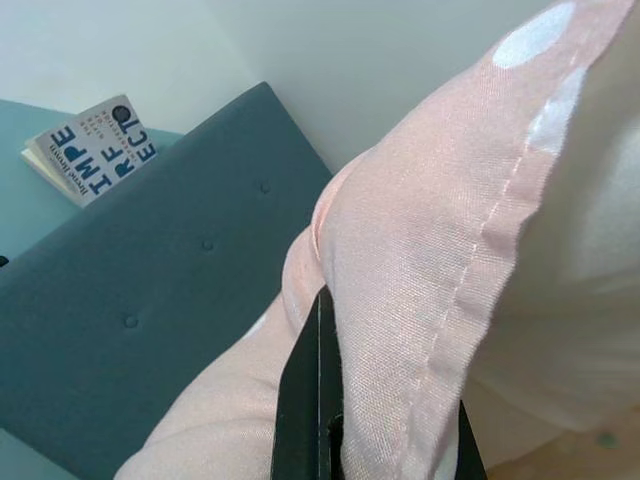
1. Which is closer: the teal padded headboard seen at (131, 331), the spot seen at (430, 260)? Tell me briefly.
That would be the spot seen at (430, 260).
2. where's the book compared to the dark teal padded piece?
next to its upper edge
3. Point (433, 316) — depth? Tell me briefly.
About 0.066 m from the camera.
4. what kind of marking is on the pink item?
it has pale, whitish round spots on it.
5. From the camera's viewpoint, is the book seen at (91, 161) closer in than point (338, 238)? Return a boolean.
False
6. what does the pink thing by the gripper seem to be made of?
it seems to be made of woven fabric.
